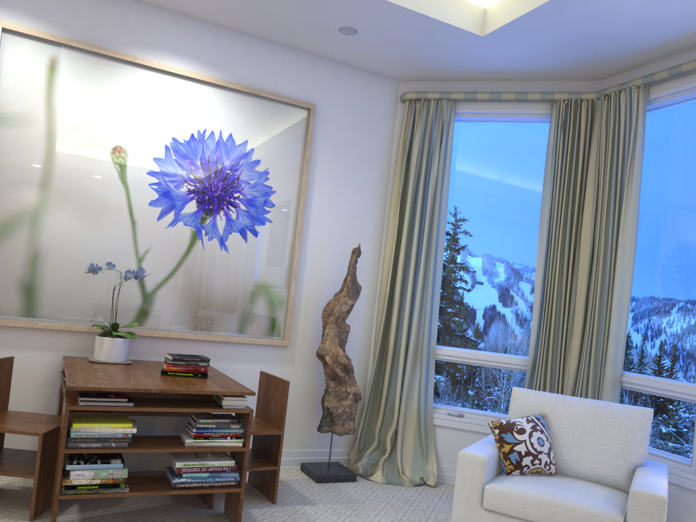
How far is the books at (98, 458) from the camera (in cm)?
239.2
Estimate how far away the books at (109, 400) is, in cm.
241.8
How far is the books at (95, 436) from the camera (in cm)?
240.7
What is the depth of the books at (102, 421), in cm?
241.8
